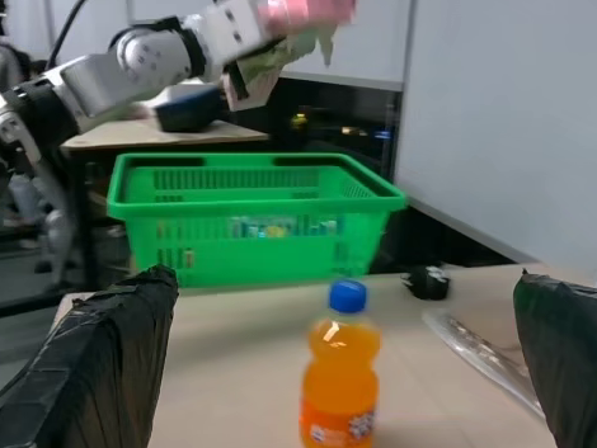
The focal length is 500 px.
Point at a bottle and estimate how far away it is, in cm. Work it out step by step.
Position in the image: (339, 394)
Edge pixels: (304, 374), (378, 379)
Apparent size = sqrt((378 - 304)^2 + (379 - 374)^2) = 74 px
Physical size ≈ 5.5 cm
Depth = focal length * physical size / apparent size = 500 * 5.5 / 74 = 37.2 cm
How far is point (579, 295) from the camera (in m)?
0.081
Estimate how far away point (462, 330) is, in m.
0.563
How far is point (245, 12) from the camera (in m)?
0.446
